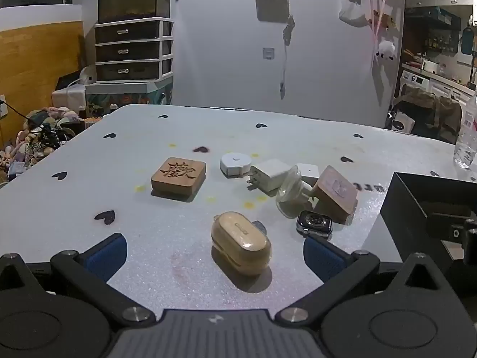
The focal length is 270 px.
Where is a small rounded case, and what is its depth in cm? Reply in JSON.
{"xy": [240, 244], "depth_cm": 24.5}
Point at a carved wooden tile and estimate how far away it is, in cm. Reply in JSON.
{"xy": [179, 176], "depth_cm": 38.2}
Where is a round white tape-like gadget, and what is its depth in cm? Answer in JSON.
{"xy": [234, 164], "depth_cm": 42.6}
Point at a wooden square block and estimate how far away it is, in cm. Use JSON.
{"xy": [338, 194], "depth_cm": 33.8}
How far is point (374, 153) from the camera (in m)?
0.524
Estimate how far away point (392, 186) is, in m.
0.315
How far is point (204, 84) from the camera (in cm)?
128.8
